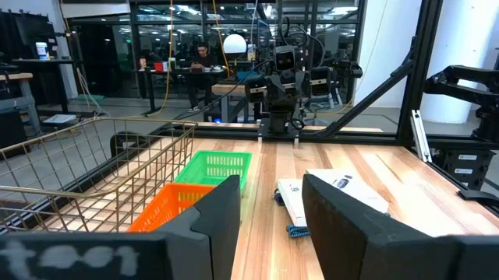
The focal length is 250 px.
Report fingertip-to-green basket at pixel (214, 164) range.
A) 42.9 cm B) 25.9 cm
A
